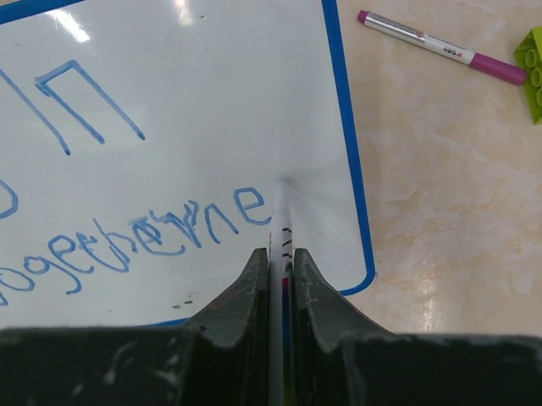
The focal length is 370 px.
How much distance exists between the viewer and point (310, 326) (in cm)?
7.2

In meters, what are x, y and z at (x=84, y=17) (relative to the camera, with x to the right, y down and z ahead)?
(-0.075, -0.075, 0.151)

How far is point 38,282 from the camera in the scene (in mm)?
248

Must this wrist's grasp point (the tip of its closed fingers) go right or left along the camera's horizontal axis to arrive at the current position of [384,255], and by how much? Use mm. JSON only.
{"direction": "right", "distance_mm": 81}

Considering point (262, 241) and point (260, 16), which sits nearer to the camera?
point (260, 16)

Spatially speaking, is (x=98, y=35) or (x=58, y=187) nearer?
(x=98, y=35)

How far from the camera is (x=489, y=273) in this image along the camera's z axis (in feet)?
0.84

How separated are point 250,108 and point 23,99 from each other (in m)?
0.10

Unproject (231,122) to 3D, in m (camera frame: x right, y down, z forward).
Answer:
(-0.019, -0.039, 0.178)

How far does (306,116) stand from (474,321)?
19.8 centimetres

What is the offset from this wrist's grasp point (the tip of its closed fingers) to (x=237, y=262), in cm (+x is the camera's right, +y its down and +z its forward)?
(-2.7, 1.7, 8.9)

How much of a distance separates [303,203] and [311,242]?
33 millimetres

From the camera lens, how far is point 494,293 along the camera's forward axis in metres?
0.26

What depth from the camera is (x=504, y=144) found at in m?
0.27

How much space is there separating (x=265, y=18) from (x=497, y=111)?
22.1 cm

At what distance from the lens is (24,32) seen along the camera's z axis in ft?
0.51

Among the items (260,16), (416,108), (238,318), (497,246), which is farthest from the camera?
(416,108)

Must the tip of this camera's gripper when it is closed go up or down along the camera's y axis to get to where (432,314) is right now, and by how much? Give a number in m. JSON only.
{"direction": "down", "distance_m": 0.060}

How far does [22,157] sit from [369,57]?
258 mm

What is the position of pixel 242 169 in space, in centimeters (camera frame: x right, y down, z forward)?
(-1.5, -1.8, 19.5)

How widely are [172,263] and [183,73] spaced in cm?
12.3

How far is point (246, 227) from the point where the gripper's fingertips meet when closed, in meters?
0.07

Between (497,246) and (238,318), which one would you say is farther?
(497,246)

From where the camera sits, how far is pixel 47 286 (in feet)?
0.82

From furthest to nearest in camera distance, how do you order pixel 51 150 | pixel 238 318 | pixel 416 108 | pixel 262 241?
pixel 416 108, pixel 262 241, pixel 51 150, pixel 238 318

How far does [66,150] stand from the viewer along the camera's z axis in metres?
0.19

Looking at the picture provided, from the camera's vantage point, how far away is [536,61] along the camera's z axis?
0.840 ft
